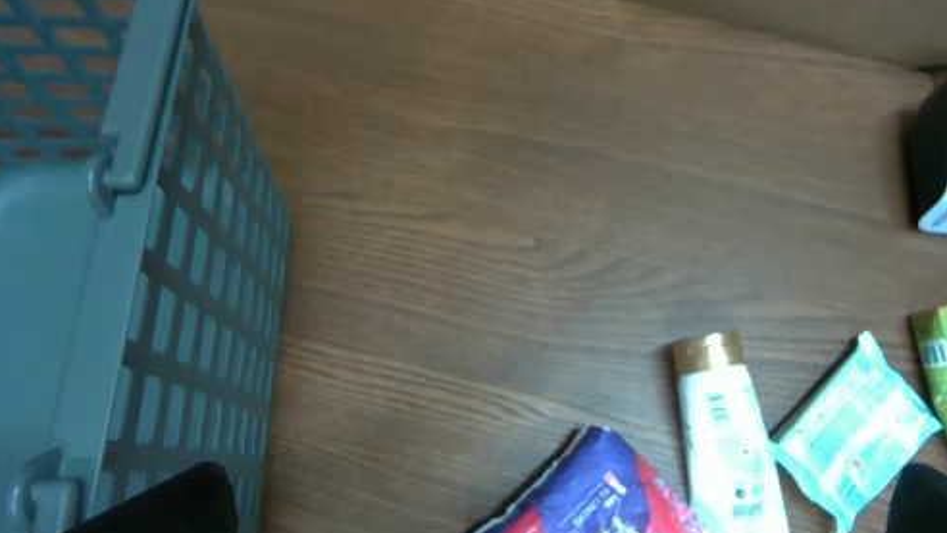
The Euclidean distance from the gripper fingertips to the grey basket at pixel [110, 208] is 18.5 cm.
